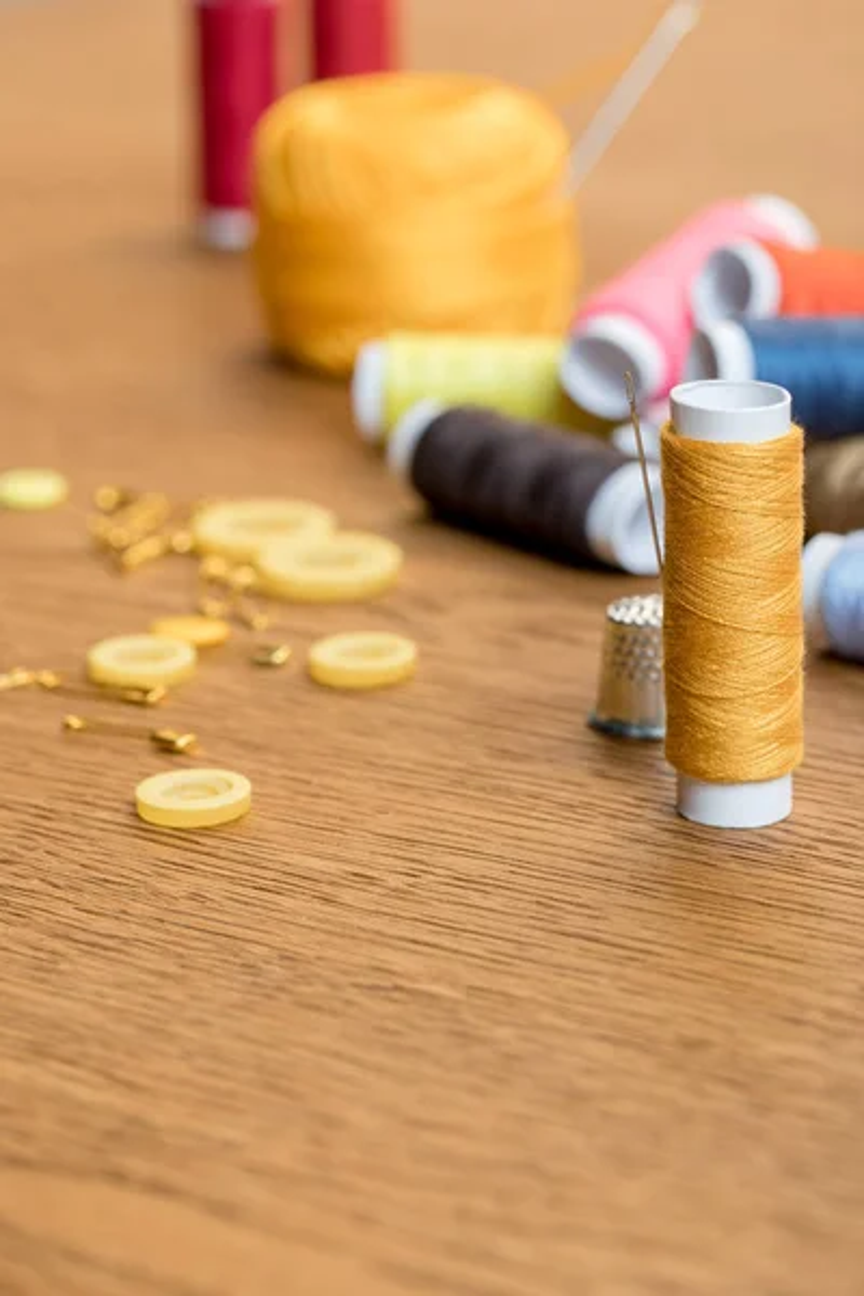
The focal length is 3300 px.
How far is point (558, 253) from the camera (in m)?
0.681
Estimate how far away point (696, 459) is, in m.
0.443
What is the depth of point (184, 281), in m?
0.761
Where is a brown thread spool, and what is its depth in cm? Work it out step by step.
Position in the image: (528, 484)
Edge pixels: (392, 435), (651, 534)
Size in the image = √((651 − 392)² + (534 − 435)²) = 277 px
Physical size ≈ 4.7 cm
Depth = focal length × physical size ÷ size in the image = 3300 × 4.7 ÷ 277 = 56.0 cm
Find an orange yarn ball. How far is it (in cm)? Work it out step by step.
Position in the image: (409, 212)
Edge pixels: (258, 234), (564, 195)
Size in the image = √((564 − 258)² + (234 − 195)²) = 308 px
Physical size ≈ 6.2 cm
Depth = focal length × physical size ÷ size in the image = 3300 × 6.2 ÷ 308 = 66.4 cm
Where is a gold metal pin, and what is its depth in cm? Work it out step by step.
Position in the image: (135, 733)
Edge pixels: (63, 720), (197, 744)
Size in the image = √((197 − 63)² + (744 − 720)²) = 136 px
Physical size ≈ 2.0 cm
Depth = focal length × physical size ÷ size in the image = 3300 × 2.0 ÷ 136 = 48.5 cm
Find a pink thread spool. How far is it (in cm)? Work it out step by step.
Position in the image: (662, 305)
Edge pixels: (571, 396), (774, 197)
Size in the image = √((774 − 571)² + (396 − 197)²) = 284 px
Physical size ≈ 5.2 cm
Depth = focal length × physical size ÷ size in the image = 3300 × 5.2 ÷ 284 = 60.4 cm
